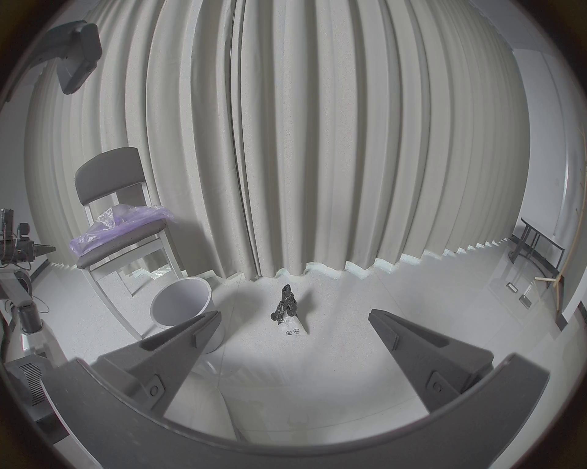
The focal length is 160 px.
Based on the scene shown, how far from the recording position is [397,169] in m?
0.677

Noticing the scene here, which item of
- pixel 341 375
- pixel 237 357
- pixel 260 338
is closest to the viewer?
pixel 341 375

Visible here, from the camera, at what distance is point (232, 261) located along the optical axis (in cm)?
84.6

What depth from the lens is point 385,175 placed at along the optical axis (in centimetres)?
64.6

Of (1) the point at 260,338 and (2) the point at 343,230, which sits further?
(2) the point at 343,230

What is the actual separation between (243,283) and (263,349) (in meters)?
0.406

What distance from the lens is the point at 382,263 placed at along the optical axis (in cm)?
96.2

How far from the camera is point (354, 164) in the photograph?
609 mm

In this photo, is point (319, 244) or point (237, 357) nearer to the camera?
point (237, 357)

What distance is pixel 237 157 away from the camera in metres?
0.562

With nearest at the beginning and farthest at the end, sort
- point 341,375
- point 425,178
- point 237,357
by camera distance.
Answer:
1. point 341,375
2. point 237,357
3. point 425,178

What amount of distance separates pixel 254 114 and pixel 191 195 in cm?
48.0

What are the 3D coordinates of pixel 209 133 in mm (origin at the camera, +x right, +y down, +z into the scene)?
(-346, -413, 532)

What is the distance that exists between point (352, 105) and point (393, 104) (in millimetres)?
209

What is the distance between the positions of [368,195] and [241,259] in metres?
0.707

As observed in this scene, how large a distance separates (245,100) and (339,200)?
0.569 meters

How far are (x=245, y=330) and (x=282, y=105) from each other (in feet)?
3.057

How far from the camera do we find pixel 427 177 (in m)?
0.683

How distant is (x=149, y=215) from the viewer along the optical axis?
1.563ft

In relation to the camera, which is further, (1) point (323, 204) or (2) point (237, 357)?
(1) point (323, 204)

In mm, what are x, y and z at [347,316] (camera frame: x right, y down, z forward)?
(242, 369, 643)

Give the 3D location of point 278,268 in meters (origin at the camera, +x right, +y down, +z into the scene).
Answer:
(-0.089, 0.190, 0.880)

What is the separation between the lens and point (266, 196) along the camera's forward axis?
2.154ft
